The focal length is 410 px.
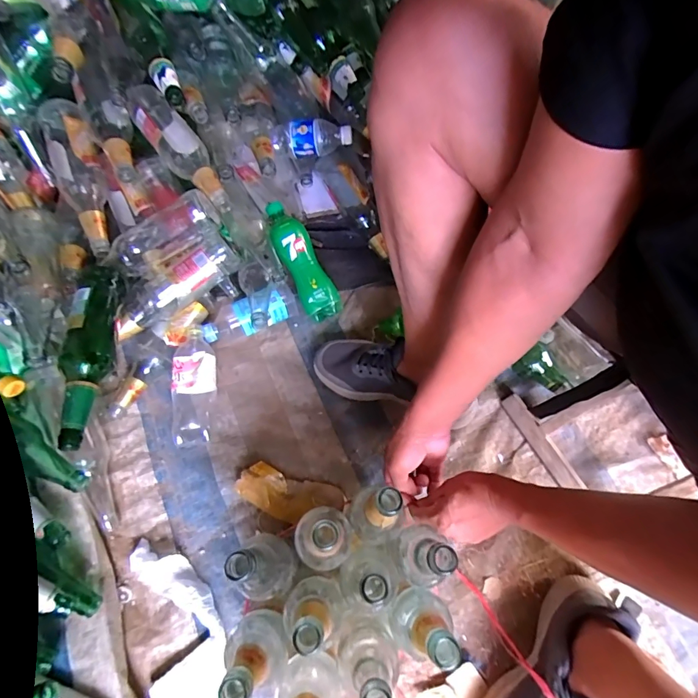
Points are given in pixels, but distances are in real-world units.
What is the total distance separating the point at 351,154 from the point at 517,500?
2.270 feet

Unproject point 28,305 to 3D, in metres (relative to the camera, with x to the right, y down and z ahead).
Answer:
(-0.463, -0.063, 0.586)

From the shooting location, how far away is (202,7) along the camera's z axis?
0.585m

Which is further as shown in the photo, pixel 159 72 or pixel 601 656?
pixel 159 72

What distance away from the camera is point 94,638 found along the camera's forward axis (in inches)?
20.60

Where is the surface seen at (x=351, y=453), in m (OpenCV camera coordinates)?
(0.004, 0.170, 0.665)

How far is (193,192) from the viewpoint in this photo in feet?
2.006

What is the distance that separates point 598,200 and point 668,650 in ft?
2.170

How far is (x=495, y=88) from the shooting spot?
0.306 meters

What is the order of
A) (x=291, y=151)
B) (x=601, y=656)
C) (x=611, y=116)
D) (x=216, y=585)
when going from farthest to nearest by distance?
(x=291, y=151) > (x=216, y=585) > (x=601, y=656) > (x=611, y=116)

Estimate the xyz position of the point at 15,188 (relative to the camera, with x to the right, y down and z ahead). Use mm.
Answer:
(-534, -257, 651)

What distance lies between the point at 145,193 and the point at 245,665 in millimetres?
674

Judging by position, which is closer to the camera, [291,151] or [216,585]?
[216,585]

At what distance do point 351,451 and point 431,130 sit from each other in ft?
1.588

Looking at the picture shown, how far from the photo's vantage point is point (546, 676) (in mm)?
483

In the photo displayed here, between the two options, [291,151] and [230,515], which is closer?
[230,515]

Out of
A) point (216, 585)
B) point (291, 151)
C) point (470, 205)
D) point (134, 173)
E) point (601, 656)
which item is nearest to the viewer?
point (470, 205)

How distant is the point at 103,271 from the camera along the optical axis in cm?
61.4

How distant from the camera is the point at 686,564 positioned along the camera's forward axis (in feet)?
0.891

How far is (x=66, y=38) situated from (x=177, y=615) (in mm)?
831

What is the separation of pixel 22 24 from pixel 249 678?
0.951 m

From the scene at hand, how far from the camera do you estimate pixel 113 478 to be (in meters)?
0.632

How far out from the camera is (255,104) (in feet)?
2.295
